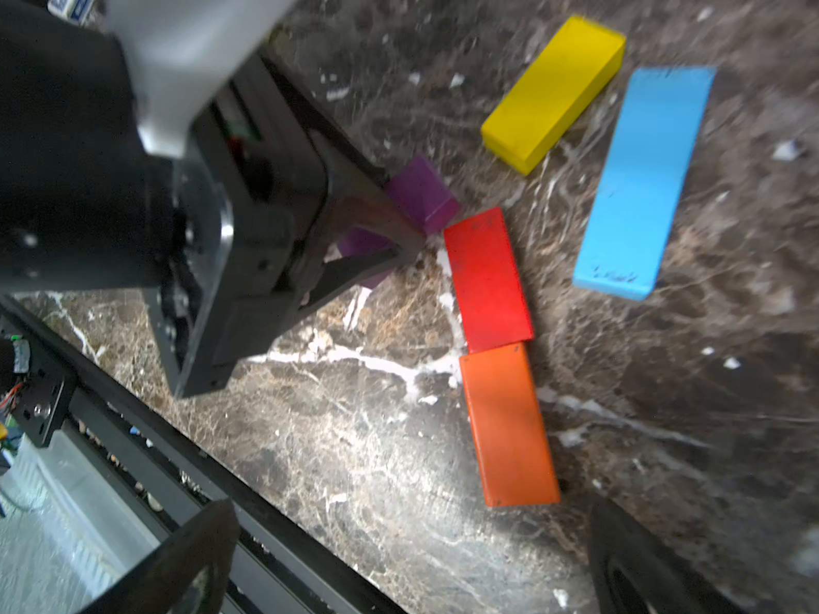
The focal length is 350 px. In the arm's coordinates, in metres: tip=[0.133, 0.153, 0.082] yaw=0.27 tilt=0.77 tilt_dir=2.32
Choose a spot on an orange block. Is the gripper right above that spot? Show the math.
Orange block: pixel (509, 424)
Spot straight below the gripper: (473, 466)
Error right in the image ≈ 0.019 m
Error up in the image ≈ 0.021 m
Image right, in the arm's axes = (cos(yaw), sin(yaw)) = (cos(0.27), sin(0.27)) = (0.964, 0.267)
Image up, in the arm's axes = (-sin(yaw), cos(yaw)) = (-0.267, 0.964)
Move = error right × image right + error up × image up = 0.019 × (0.964, 0.267) + 0.021 × (-0.267, 0.964) = (0.013, 0.025) m
Target = tip + move = (0.133, 0.153) + (0.013, 0.025) = (0.146, 0.178) m
Length of the move = √(0.013² + 0.025²) = 0.028 m
Lined up (within 0.02 m)? 0.028 ≥ 0.02, so no
